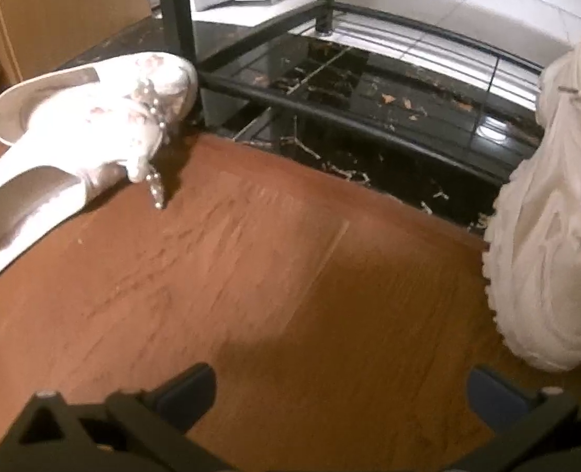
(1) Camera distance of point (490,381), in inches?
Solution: 4.2in
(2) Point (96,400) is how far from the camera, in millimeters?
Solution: 204mm
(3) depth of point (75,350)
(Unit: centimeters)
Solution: 22.6cm
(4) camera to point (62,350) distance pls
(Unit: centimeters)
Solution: 22.5cm
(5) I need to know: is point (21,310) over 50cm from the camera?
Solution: no
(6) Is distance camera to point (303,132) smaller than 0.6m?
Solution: yes
